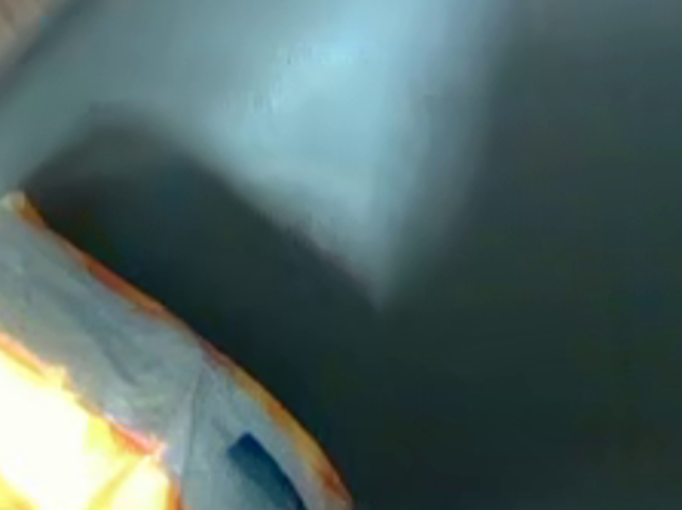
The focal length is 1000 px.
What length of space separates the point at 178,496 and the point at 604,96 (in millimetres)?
50

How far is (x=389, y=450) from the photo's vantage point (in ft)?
0.32

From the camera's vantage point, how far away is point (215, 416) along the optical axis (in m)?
0.08

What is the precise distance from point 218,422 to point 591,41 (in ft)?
0.15

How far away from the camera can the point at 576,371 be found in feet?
0.31

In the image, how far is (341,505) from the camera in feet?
0.29

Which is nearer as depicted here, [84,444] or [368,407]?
[84,444]

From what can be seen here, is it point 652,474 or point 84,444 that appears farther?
point 652,474

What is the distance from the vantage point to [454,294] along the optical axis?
9.3cm

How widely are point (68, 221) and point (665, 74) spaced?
5.5 cm

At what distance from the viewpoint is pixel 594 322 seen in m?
0.09

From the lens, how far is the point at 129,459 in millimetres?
73

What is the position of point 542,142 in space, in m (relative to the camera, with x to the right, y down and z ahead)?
(0.017, -0.010, 0.089)

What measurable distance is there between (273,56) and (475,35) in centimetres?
1.8

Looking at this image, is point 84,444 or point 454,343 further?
point 454,343

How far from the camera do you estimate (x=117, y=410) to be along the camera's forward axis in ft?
0.24

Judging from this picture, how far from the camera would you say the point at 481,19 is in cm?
9.0

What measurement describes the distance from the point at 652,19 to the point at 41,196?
58mm

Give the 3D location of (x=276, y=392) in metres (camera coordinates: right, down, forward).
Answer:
(-0.007, 0.013, 0.097)

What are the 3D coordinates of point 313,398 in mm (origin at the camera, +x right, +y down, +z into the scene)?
(-3, 14, 97)
